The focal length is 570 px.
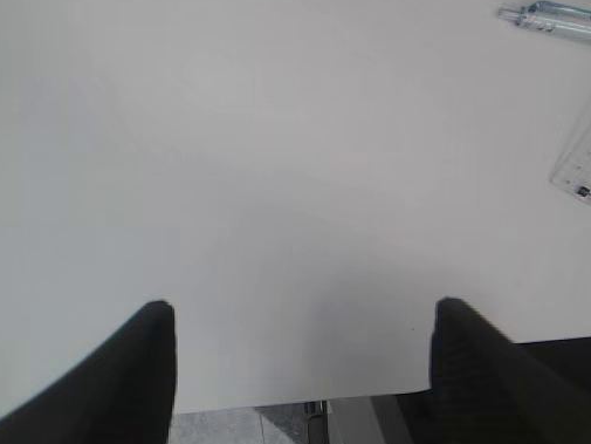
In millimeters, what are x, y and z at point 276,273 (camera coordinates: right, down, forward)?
(-11, 31, 351)

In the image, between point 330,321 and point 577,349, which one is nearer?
point 330,321

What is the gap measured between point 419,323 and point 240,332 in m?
0.11

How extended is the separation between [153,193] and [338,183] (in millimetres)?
111

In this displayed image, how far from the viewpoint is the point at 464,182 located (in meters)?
0.34

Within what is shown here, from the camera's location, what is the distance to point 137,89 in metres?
0.34

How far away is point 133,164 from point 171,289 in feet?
0.26

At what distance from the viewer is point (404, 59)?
1.092 feet

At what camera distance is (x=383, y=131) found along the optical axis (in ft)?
1.11

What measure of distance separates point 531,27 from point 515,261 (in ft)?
0.45

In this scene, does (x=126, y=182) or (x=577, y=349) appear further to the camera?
(x=577, y=349)

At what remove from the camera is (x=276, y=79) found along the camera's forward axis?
1.097 ft

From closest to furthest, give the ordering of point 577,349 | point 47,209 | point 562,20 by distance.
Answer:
point 562,20 < point 47,209 < point 577,349

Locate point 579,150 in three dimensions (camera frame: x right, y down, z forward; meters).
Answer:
(0.166, -0.042, 0.338)

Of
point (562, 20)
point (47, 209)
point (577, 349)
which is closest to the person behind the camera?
point (562, 20)

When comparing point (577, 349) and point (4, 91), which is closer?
point (4, 91)

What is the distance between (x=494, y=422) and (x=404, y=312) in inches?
10.53

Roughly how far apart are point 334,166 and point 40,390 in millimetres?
226

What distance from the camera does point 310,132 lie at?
33.9cm

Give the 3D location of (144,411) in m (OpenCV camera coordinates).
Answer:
(-0.026, 0.032, 0.101)

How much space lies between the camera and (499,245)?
34.8cm

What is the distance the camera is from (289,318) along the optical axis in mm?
355

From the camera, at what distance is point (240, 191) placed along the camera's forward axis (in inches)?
13.53
